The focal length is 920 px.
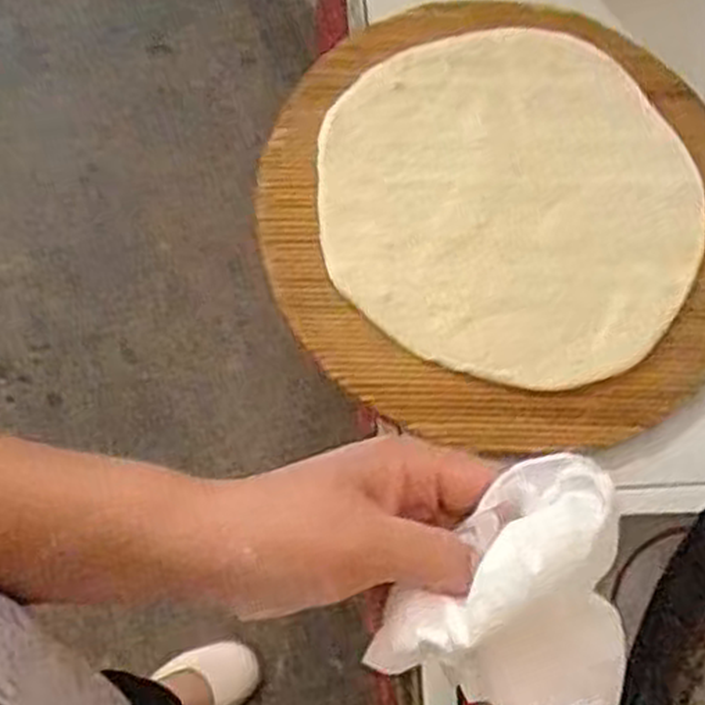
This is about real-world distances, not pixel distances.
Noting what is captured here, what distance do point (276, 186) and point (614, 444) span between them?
0.308 metres

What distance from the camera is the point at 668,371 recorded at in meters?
0.633

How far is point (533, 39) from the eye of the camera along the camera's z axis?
72.2 cm

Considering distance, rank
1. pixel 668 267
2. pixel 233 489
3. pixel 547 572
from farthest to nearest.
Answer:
pixel 668 267
pixel 233 489
pixel 547 572

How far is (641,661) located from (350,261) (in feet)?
1.111

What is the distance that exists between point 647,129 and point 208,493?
1.628 feet

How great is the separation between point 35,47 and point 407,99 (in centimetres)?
30.7

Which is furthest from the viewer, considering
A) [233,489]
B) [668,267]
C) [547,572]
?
[668,267]

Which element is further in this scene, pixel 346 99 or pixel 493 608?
pixel 346 99

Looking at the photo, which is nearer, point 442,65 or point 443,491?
point 443,491

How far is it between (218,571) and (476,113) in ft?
1.563

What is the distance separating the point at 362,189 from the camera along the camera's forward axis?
0.668 meters

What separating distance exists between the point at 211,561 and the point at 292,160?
426 millimetres

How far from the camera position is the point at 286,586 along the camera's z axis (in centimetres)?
32.6

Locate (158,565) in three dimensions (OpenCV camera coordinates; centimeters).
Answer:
(-7.1, 7.8, 34.0)

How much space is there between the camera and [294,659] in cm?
129.6

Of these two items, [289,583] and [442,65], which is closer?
[289,583]

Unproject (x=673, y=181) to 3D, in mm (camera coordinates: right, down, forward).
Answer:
(241, -128, 677)

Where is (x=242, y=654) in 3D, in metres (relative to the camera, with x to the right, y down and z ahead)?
(-0.154, 0.422, 1.295)

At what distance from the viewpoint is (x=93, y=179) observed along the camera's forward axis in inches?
23.44

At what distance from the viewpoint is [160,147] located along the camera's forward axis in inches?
22.50

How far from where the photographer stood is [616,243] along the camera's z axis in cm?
66.2

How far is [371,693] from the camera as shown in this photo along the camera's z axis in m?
1.281
